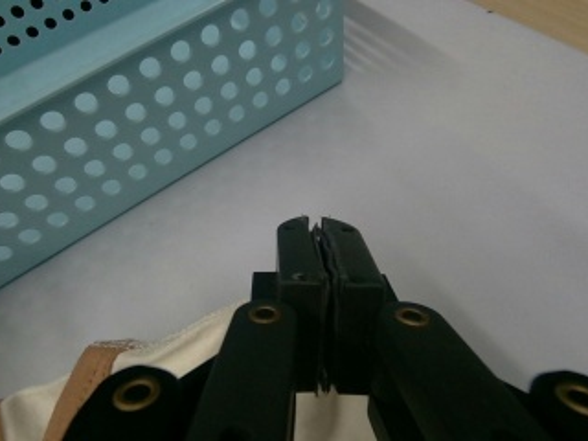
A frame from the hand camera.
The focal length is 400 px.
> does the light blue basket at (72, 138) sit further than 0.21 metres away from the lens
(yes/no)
No
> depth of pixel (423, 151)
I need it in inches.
8.2 inches
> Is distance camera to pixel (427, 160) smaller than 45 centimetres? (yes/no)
Yes
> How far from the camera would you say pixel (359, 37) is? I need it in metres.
0.268 metres
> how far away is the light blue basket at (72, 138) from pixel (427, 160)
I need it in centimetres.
16.7 centimetres
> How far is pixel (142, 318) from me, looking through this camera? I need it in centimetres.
18.1 centimetres
